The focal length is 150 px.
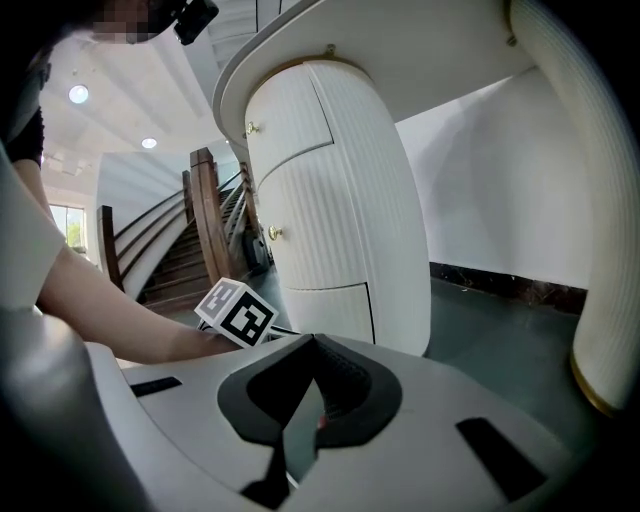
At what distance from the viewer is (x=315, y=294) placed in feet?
0.828

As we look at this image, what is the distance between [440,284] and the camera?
2.051 ft

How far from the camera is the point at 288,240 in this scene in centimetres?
25.2

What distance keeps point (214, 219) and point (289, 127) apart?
3.584 ft

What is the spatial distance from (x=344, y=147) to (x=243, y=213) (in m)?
2.926

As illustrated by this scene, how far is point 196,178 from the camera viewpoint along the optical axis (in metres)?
0.909

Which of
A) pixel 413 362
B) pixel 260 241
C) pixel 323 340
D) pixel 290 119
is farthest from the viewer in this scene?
pixel 260 241

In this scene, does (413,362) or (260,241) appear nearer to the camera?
(413,362)

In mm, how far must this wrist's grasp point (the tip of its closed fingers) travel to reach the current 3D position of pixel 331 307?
145

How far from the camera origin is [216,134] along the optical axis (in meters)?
2.707

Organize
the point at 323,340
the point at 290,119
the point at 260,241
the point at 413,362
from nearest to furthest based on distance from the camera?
the point at 413,362, the point at 323,340, the point at 290,119, the point at 260,241

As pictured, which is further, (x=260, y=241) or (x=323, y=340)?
(x=260, y=241)

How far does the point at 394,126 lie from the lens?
9.22 inches

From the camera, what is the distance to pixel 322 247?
0.752 ft

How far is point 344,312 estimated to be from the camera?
0.240 m

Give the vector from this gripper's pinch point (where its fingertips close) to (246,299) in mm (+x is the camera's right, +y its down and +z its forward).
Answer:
(-90, 4, 80)

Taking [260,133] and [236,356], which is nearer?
[236,356]

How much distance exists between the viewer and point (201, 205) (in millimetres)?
952

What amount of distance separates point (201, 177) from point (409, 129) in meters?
1.427

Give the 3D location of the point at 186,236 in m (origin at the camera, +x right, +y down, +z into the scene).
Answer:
(-2.326, -0.363, 2.126)

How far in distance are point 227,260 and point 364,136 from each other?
1212mm

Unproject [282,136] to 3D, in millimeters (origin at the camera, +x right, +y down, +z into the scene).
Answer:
(-63, -205, 212)

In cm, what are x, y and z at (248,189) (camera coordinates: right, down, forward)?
(-155.3, -148.6, 296.7)

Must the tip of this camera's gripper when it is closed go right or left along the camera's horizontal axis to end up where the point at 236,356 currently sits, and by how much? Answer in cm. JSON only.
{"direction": "left", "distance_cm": 4.1}

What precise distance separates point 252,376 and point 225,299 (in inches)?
6.07

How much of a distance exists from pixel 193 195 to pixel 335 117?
126.9 centimetres

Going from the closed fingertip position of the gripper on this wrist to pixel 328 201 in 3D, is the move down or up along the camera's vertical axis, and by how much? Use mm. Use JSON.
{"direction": "up", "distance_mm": 134}
